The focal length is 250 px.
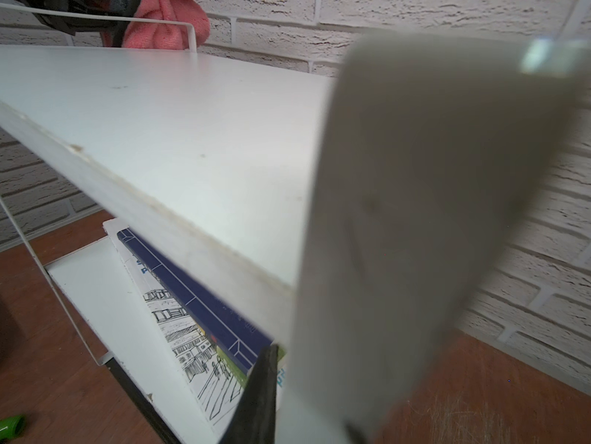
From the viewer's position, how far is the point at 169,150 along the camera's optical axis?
69mm

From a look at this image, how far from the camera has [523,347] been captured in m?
0.44

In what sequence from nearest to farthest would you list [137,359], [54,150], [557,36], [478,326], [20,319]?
1. [54,150]
2. [137,359]
3. [557,36]
4. [20,319]
5. [478,326]

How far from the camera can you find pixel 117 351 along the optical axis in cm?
21.2

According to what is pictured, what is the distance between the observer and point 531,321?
0.42 metres

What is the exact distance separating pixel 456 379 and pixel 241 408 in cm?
44.2

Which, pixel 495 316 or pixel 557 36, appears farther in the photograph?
pixel 495 316

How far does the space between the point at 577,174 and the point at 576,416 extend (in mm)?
313

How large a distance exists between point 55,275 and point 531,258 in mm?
622

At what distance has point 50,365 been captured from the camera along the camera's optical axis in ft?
1.13

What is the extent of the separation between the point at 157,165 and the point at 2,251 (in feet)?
2.34

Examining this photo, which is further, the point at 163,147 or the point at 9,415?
the point at 9,415

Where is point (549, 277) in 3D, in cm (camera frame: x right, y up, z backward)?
(39.0, -7.9, -38.5)

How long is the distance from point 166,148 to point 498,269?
518 mm

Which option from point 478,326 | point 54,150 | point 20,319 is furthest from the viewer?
point 478,326

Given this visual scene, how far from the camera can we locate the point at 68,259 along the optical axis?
0.26 metres

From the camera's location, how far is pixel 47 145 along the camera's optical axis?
7.0 cm

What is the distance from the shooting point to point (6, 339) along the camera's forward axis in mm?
365

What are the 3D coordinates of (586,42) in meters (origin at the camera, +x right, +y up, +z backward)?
(0.335, 0.191, -0.286)

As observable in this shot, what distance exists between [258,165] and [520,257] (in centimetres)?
49.3

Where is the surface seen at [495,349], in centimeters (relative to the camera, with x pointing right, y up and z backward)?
(33.7, -20.0, -42.4)

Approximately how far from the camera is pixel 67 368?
1.127ft

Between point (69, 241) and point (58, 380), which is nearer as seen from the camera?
point (58, 380)
